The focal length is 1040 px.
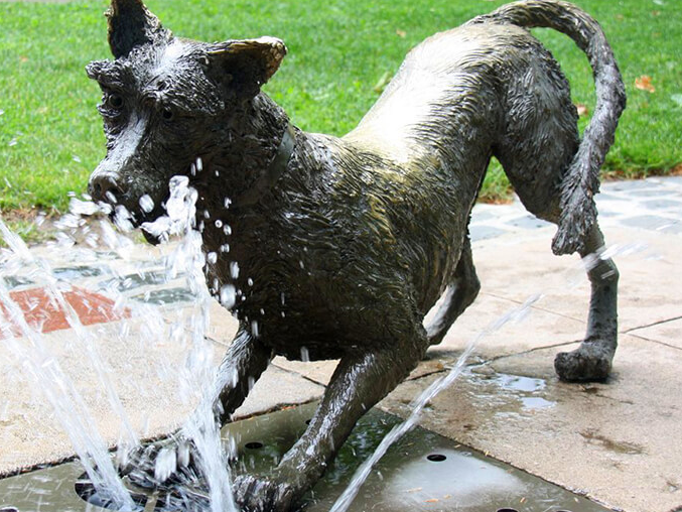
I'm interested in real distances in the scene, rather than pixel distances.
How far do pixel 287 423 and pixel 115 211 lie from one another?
4.52 ft

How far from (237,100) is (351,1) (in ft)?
36.8

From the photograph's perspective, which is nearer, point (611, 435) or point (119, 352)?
point (611, 435)

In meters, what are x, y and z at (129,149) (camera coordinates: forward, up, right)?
(2.61, 0.27, -0.53)

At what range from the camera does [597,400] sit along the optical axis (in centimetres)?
392

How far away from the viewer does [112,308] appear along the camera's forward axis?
4.92m

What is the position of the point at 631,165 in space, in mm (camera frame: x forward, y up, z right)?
(7736, 668, 2150)

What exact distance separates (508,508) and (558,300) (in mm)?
2243

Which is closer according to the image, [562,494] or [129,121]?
[129,121]

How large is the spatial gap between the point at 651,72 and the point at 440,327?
6630 mm

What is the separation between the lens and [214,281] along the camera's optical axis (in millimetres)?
3175

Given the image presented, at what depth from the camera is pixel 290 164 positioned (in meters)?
2.98

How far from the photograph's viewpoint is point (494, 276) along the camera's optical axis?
217 inches

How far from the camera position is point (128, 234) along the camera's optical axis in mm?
6023

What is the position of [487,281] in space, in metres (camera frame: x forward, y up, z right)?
(5.42, -0.13, 0.76)

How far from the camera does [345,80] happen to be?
9558 mm

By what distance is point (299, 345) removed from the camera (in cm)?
324

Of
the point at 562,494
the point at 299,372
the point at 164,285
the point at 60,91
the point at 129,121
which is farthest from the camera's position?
the point at 60,91

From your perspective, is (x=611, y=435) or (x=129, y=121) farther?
(x=611, y=435)

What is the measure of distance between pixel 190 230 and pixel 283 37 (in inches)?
330

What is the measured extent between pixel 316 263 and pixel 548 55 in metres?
1.61

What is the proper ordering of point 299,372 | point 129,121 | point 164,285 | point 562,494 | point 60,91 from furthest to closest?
1. point 60,91
2. point 164,285
3. point 299,372
4. point 562,494
5. point 129,121

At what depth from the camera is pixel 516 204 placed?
7044 mm
